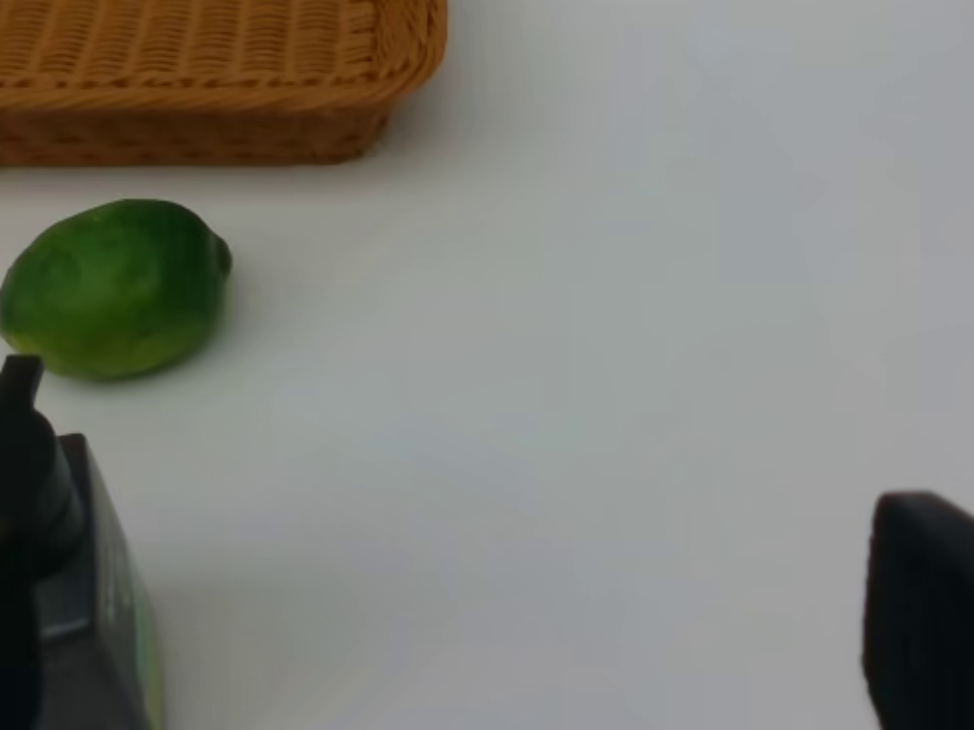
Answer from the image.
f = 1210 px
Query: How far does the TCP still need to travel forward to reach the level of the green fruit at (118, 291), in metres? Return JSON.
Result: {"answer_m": 0.307}
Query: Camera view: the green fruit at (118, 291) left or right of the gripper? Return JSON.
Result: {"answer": "left"}
